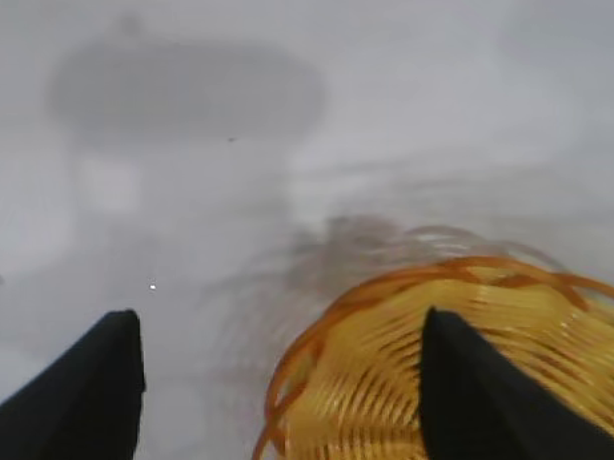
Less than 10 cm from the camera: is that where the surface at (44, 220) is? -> Nope
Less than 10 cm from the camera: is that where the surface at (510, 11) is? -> Nope
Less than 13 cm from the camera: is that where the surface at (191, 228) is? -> Nope
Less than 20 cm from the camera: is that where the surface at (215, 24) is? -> Nope
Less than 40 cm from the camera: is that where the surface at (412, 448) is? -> Yep
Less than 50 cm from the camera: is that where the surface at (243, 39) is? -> Yep
